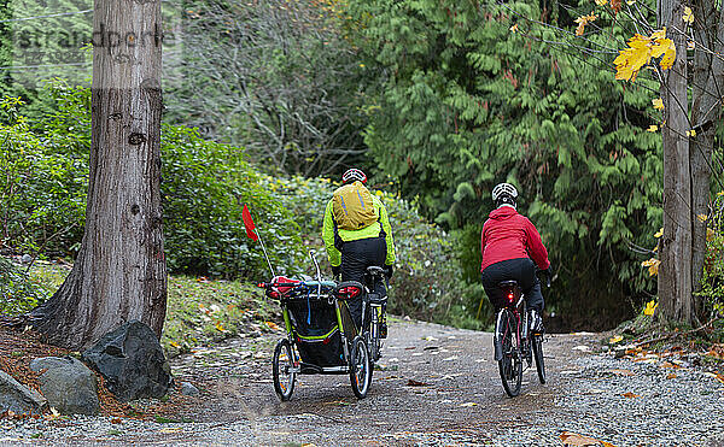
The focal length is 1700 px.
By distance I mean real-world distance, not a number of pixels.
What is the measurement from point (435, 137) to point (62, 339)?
1984 cm

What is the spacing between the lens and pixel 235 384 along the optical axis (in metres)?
16.3

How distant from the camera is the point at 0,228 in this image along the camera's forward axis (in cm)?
2177

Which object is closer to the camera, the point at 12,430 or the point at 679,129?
the point at 12,430

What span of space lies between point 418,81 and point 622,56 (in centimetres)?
2429

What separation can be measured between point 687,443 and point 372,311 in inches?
231

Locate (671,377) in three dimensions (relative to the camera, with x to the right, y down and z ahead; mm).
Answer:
(2773, 1384, 15273)

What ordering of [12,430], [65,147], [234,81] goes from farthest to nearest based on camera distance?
[234,81]
[65,147]
[12,430]

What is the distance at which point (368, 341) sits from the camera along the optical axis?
15.5 meters

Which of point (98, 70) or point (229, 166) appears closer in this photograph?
point (98, 70)

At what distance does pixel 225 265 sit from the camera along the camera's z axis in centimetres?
2764

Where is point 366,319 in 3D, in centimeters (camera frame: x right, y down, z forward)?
(4, 88, 1552)

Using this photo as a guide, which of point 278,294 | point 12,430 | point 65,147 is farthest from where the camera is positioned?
point 65,147

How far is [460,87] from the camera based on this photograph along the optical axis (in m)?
33.9

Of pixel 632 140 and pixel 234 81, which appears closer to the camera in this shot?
pixel 632 140

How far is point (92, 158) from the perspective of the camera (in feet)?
48.4

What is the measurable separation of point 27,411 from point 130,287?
316cm

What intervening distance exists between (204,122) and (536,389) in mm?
26178

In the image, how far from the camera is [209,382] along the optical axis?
16.4 meters

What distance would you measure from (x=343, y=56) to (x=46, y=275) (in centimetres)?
2122

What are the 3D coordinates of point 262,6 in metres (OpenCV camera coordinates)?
(-2.37, -5.17, 40.59)

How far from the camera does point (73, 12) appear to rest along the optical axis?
120 feet

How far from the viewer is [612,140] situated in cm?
3009
